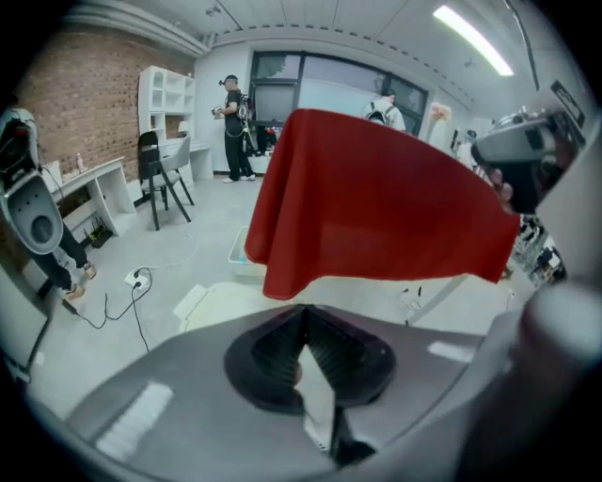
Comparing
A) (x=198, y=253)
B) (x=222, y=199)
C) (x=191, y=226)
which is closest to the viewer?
(x=198, y=253)

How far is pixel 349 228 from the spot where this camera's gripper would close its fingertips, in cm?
17.3

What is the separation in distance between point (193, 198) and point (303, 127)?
2.102 meters

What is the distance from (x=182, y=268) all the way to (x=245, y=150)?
102.77 inches

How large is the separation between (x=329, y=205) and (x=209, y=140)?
3.144 metres

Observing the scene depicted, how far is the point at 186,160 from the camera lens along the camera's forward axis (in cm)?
101.4

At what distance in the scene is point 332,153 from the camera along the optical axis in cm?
18.0

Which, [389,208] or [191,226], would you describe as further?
[191,226]

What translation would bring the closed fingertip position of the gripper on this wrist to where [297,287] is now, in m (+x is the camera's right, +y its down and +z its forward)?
(-0.016, 0.054, 0.173)

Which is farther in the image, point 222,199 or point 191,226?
point 222,199

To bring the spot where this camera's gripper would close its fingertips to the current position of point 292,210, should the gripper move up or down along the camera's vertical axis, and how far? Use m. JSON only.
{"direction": "up", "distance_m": 0.091}

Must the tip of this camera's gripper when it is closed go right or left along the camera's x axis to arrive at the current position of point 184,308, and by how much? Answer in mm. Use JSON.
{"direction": "left", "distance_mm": 263}

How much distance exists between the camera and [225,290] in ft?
1.135

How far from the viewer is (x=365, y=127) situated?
0.158 m

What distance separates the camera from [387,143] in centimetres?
16.5

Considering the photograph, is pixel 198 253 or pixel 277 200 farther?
pixel 198 253

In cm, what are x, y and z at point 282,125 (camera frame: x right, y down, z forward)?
(-38.0, -218.4, 240.4)

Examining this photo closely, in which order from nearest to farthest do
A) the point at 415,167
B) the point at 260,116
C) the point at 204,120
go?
the point at 415,167 < the point at 204,120 < the point at 260,116

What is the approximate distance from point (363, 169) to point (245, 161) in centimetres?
267.9

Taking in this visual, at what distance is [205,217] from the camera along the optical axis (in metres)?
1.288

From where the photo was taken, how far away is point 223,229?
1.190 meters

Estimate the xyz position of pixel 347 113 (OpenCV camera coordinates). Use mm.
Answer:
(879, -2352, 2170)

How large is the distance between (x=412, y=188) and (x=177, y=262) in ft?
4.129

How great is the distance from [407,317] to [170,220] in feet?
7.000

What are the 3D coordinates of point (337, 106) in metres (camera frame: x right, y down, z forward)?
(0.671, -2.446, 2.112)

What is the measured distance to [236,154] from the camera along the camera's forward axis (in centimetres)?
204.6

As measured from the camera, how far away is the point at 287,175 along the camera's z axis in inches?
7.99
